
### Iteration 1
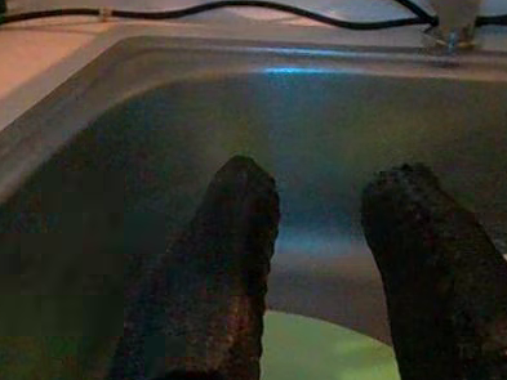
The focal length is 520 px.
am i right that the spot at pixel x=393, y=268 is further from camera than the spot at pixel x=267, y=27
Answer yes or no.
No
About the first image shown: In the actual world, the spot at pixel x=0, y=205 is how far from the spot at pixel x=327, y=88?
Roughly 22.5 cm.
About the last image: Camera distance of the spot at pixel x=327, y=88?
Close to 37.0 cm.

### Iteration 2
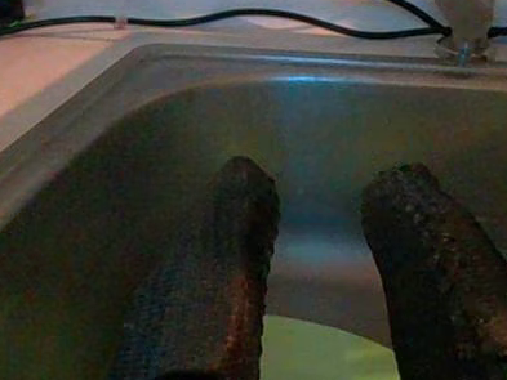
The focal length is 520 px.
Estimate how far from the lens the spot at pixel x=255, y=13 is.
Roughly 44.1 cm.
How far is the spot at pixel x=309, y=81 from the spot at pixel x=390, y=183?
My estimate is 29.4 cm.
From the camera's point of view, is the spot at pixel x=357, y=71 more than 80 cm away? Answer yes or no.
No
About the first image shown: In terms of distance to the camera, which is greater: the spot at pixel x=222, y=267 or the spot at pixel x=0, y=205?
I'd go with the spot at pixel x=0, y=205.
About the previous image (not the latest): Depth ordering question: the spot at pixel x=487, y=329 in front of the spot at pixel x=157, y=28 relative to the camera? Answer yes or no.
Yes
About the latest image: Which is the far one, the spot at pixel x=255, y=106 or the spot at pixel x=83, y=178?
It's the spot at pixel x=255, y=106.
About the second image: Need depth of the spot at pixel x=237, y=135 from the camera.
Depth: 38.5 cm.
